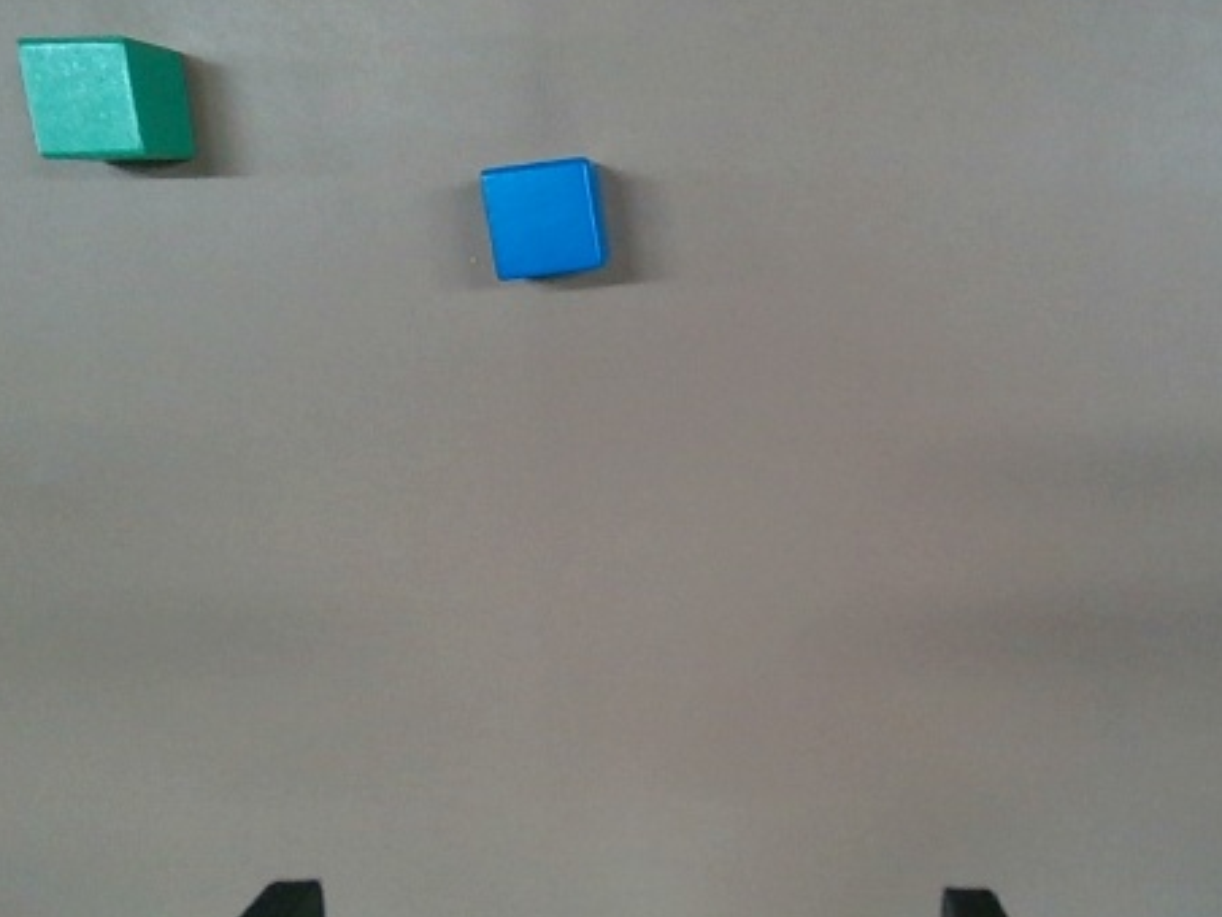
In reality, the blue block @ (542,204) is 5.2 centimeters wide.
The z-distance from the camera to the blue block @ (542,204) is 47.6 centimeters.
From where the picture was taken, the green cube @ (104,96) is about 46.2 centimeters away.
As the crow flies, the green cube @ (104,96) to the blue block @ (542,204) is 19.9 centimeters.
